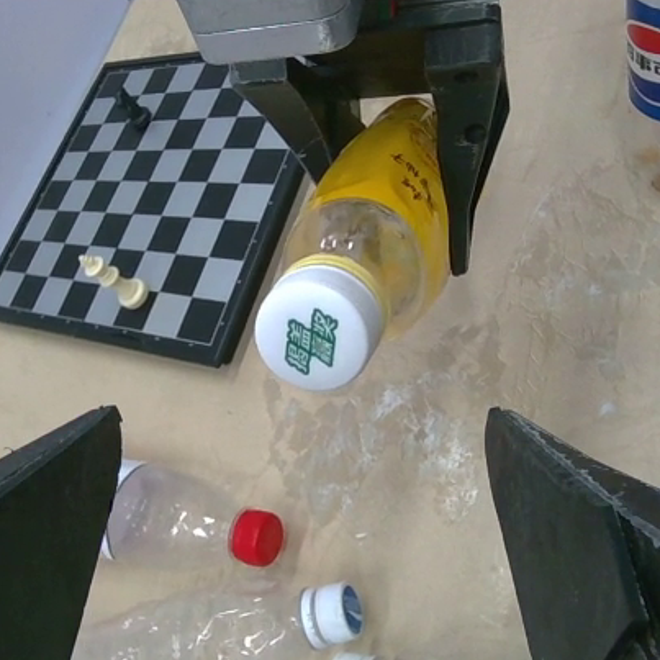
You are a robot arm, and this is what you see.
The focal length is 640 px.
What are the components, in cm, of the vector that starts at the fingertips and ends at the yellow bottle? Use camera axes x right, y down, z forward.
Answer: (1.7, -4.4, 2.9)
